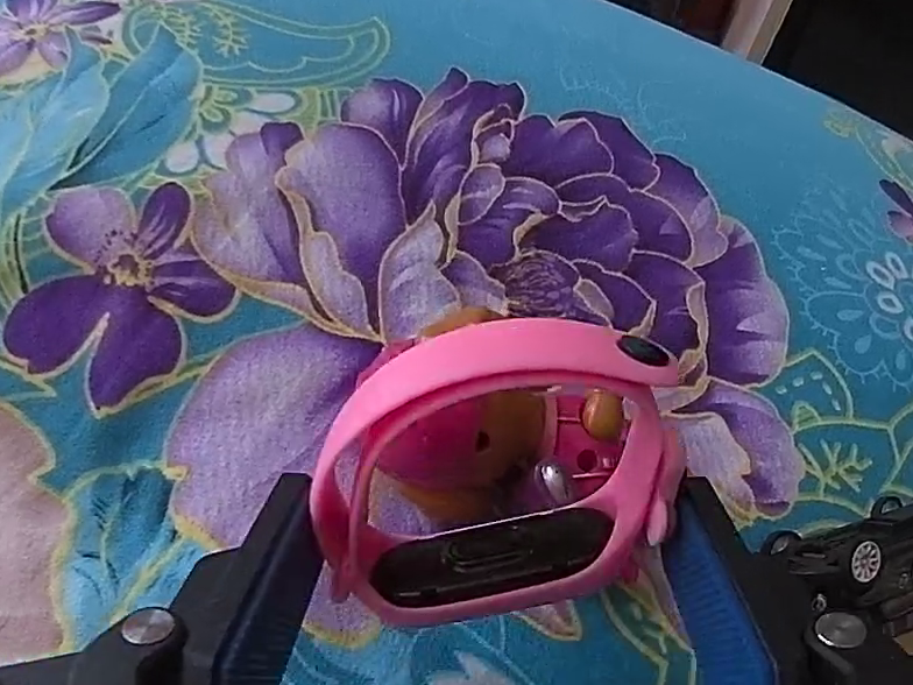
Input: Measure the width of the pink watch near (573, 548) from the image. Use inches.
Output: Close to 2.3 in.
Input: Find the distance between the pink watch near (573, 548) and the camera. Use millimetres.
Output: Depth: 115 mm.
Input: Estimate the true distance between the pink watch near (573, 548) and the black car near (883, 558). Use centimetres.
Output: About 8.6 cm, straight-line.
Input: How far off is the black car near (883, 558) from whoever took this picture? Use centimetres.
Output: The depth is 14.3 cm.
